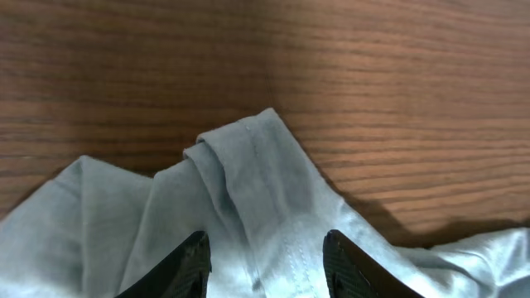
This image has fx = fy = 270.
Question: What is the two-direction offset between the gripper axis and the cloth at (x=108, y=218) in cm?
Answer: 5.5cm left; 1.0cm up.

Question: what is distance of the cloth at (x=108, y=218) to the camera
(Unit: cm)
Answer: About 9.3cm.

